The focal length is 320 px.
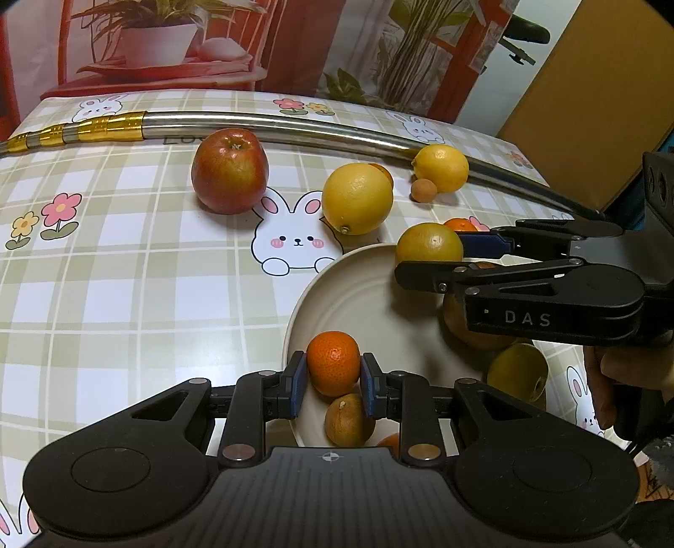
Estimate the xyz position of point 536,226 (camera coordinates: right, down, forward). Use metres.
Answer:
(0.144, -0.041, 0.185)

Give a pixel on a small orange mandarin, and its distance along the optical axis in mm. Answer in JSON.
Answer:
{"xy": [332, 362], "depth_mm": 145}

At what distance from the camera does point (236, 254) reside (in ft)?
0.701

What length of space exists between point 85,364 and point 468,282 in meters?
0.218

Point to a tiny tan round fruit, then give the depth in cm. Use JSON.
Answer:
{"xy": [423, 189], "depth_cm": 29.5}

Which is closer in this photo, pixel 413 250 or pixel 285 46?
pixel 413 250

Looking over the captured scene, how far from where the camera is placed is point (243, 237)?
0.732 feet

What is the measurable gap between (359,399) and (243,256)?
0.126 metres

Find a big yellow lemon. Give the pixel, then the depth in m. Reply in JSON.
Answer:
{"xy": [357, 197], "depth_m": 0.217}

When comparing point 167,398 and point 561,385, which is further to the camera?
point 561,385

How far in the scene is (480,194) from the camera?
0.364m

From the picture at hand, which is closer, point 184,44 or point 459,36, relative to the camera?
point 184,44

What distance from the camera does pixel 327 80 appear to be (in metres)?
0.550

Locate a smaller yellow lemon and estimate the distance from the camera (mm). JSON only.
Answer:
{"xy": [440, 168], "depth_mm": 293}

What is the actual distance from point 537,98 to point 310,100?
50.2 cm

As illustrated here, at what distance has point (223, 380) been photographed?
16.6 centimetres

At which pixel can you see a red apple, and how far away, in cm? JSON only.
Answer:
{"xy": [229, 170], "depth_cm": 19.3}

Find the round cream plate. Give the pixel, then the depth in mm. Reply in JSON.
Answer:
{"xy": [358, 295], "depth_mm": 213}

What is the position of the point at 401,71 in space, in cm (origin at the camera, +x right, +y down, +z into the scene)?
(15.3, -46.2, 55.9)

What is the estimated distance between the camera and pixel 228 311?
190mm

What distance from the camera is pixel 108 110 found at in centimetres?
26.9

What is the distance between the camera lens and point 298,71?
1.705 ft
